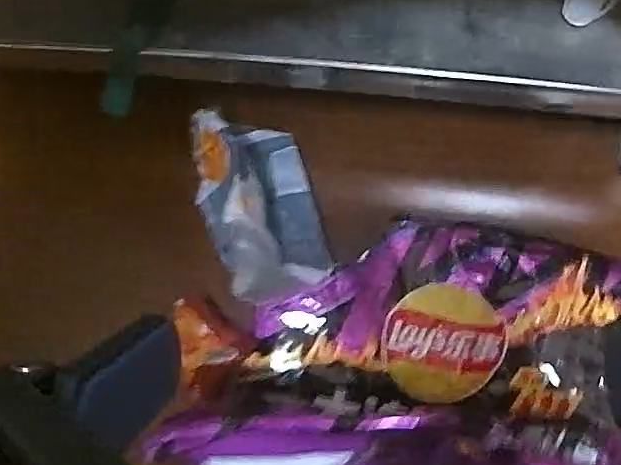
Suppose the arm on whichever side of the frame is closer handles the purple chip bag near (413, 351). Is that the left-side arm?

no

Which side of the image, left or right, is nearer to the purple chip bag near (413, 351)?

right

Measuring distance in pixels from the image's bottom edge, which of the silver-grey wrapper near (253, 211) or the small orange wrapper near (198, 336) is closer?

the small orange wrapper

